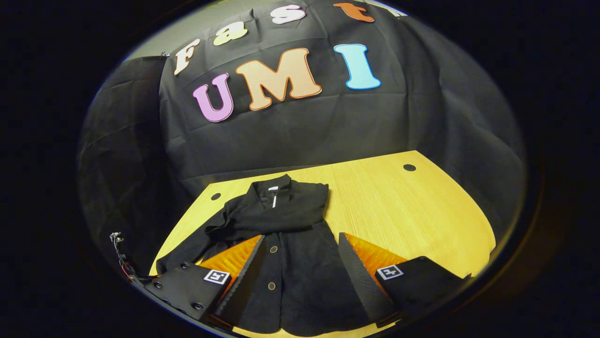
(1) Depth estimate for the spot at (x=266, y=212), please. Use centimeters.
Solution: ~40.4cm
(2) From the camera's point of view, which is nearer: the spot at (x=405, y=202) or the spot at (x=378, y=109)?
Solution: The spot at (x=405, y=202)
(3) Is the spot at (x=258, y=128) at less than 49cm from the camera?
Solution: Nope
